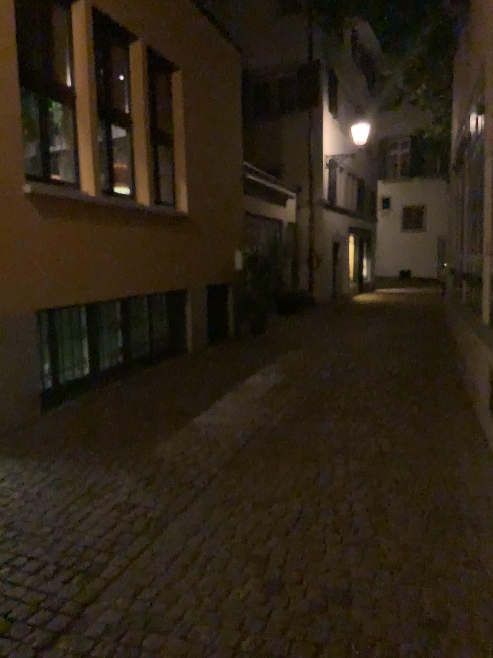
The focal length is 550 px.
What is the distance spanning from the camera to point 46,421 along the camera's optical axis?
4.88 metres

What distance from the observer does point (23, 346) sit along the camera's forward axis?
4.89 meters

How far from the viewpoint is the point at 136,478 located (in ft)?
12.3

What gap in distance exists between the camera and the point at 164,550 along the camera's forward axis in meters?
2.87

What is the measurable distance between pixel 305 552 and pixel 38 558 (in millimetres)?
1357

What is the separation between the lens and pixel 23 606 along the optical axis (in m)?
2.44

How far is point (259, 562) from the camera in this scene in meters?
2.72

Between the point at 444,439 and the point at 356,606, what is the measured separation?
2.25 meters

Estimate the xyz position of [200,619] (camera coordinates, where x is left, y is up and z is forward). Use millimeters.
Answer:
(190, -1254, 2332)

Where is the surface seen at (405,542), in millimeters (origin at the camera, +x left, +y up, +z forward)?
(-822, -1130, 2836)

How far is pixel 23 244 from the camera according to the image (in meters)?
4.90

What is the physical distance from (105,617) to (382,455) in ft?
7.63

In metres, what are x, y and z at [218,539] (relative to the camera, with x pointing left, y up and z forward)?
(0.14, -1.16, 2.95)

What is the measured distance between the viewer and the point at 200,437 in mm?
4586

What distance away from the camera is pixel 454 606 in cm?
232

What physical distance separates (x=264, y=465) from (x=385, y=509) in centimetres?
102
